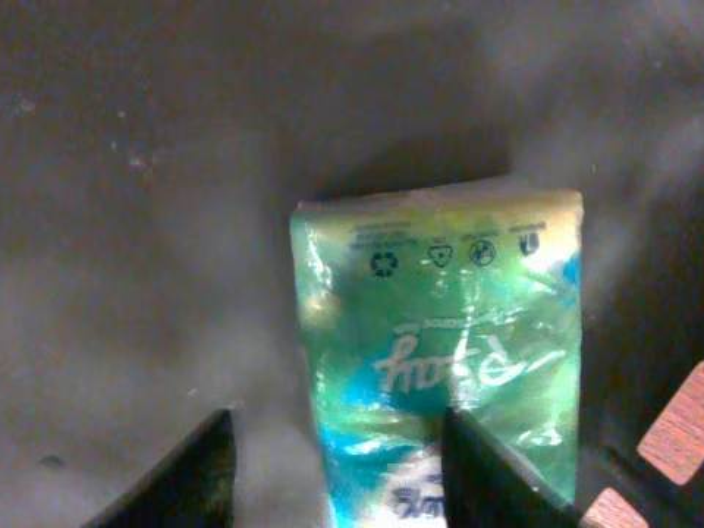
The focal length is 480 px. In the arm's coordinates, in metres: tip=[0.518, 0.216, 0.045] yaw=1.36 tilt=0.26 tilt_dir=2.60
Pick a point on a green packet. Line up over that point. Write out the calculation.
Green packet: pixel (458, 295)
Going straight down, the gripper lands at: (336, 433)
Offset right in the picture ≈ 0.021 m
Offset up in the picture ≈ 0.029 m
Picture right, in the arm's axes = (cos(yaw), sin(yaw)) = (cos(1.36), sin(1.36)) = (0.209, 0.978)
Picture up, in the arm's axes = (-sin(yaw), cos(yaw)) = (-0.978, 0.209)
Move = offset right × picture right + offset up × picture up = 0.021 × (0.209, 0.978) + 0.029 × (-0.978, 0.209) = (-0.024, 0.027) m
Target = tip + move = (0.518, 0.216) + (-0.024, 0.027) = (0.494, 0.243) m
Length of the move = √((-0.024)² + 0.027²) = 0.036 m
Lined up to begin with (within 0.02 m)? 0.036 ≥ 0.02, so no
